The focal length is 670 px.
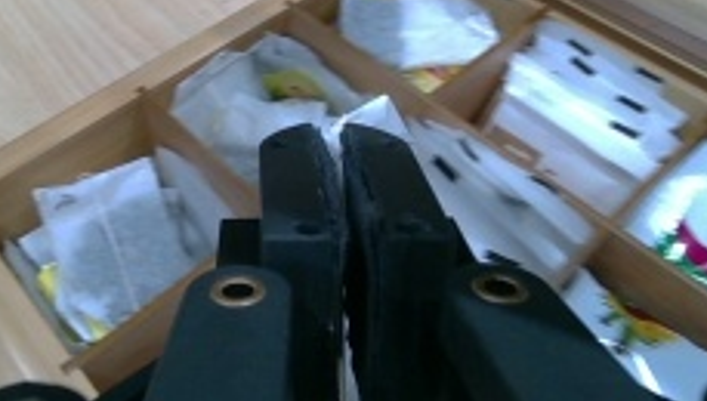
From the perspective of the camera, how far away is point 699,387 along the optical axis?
0.19m

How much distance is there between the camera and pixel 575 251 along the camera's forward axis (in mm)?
200

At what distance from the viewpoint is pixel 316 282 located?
80 millimetres

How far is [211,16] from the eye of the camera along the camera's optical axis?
0.35 metres

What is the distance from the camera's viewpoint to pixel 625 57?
25.3 cm

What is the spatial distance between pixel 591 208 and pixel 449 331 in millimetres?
146

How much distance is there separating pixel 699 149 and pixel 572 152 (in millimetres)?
40

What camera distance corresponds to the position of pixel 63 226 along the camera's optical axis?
0.673 ft

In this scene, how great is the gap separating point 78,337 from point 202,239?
1.85 inches

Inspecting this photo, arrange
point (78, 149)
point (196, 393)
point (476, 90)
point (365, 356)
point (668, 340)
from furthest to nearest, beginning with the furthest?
point (476, 90), point (78, 149), point (668, 340), point (365, 356), point (196, 393)

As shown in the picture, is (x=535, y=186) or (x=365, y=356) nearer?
(x=365, y=356)

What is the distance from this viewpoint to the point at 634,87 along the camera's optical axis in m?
0.25

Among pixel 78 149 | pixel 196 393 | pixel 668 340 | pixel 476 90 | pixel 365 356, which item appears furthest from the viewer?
pixel 476 90

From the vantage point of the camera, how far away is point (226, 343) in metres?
0.06

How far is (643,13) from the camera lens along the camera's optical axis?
0.815ft

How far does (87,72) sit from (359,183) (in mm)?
277

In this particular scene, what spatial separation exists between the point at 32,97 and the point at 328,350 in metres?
0.29

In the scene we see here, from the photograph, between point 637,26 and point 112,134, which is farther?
point 637,26

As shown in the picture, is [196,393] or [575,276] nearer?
[196,393]

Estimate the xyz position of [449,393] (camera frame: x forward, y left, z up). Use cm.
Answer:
(7.7, -1.0, -2.1)

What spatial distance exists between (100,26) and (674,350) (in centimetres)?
30.2

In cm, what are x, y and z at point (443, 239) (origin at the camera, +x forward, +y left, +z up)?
(8.1, -1.0, -0.4)

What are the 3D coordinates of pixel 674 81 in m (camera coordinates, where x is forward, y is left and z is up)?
(0.245, -0.111, 0.042)
